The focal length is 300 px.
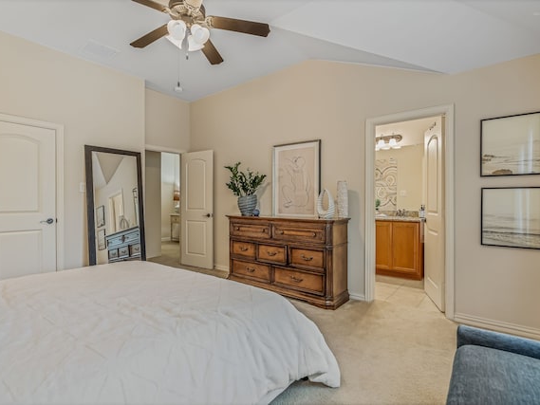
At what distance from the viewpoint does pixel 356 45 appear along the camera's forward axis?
9.28 ft

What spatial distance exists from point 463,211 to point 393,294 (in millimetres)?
1413

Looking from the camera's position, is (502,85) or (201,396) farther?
(502,85)

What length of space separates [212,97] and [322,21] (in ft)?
9.22

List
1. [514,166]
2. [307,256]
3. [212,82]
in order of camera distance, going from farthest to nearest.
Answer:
[212,82] → [307,256] → [514,166]

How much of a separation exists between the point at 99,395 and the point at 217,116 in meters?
4.54

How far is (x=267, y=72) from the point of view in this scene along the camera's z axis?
425 cm

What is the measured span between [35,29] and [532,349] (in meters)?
4.70

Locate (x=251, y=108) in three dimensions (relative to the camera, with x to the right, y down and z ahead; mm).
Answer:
(-274, -1420, 4525)

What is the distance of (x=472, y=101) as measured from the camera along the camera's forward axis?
2860 millimetres

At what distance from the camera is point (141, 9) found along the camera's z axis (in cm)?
278

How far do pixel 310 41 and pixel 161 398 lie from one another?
341 cm

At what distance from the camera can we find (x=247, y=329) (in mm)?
1437

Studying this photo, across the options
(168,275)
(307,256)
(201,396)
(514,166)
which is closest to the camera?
(201,396)

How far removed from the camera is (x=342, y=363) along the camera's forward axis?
7.08 ft

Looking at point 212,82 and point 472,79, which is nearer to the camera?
point 472,79

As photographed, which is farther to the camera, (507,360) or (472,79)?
(472,79)

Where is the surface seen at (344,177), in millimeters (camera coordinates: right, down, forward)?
(900, -301, 3654)

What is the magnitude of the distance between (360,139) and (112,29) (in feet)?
9.66

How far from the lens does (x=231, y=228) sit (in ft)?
13.5

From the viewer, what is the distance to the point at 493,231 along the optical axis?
2.75 metres

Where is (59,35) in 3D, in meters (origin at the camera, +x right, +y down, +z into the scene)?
(-2.27, -1.80, 3.21)

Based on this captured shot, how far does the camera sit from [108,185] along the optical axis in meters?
3.90
